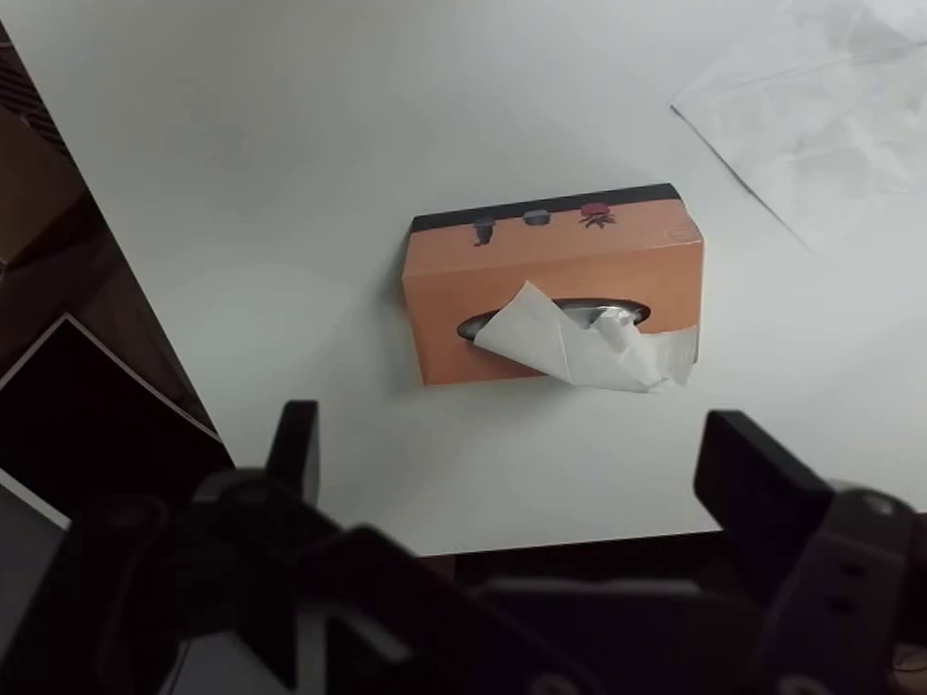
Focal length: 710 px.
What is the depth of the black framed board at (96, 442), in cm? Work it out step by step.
Real size ≈ 38.0 cm
Opposite edges: (39, 512), (146, 382)
Size in the image = sqrt((146 - 39)^2 + (512 - 382)^2) = 168 px
Distance from the camera = focal length * real size / size in the image = 710 * 38.0 / 168 = 160.6 cm
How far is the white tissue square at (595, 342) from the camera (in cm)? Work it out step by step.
Real size ≈ 17.0 cm
Opposite edges: (479, 320), (695, 362)
Size in the image = sqrt((695 - 479)^2 + (362 - 320)^2) = 220 px
Distance from the camera = focal length * real size / size in the image = 710 * 17.0 / 220 = 54.9 cm
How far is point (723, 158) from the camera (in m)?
0.622
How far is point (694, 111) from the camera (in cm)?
60.2
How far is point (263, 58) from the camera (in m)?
0.619
